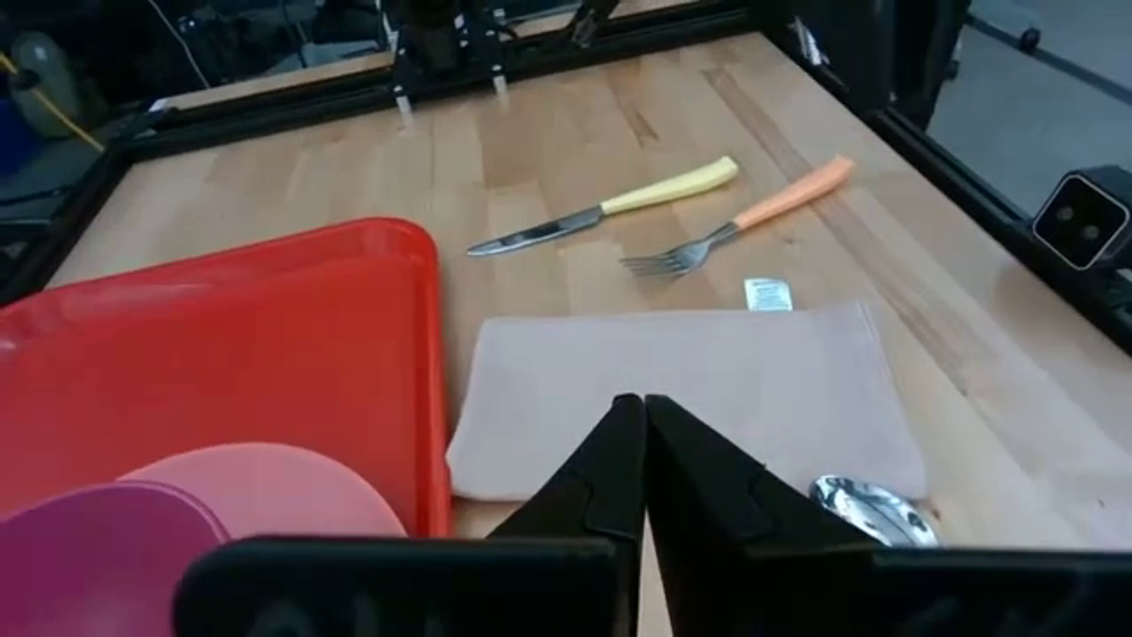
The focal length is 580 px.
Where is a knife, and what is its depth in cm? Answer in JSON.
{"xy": [713, 176], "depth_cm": 44.1}
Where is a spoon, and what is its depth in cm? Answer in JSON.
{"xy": [867, 505], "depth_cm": 25.1}
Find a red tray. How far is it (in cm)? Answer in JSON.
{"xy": [266, 342], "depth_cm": 39.1}
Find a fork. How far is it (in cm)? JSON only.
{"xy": [685, 257], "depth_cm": 39.6}
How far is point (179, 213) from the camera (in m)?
0.53
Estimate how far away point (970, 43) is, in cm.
222.8
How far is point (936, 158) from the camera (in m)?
0.44
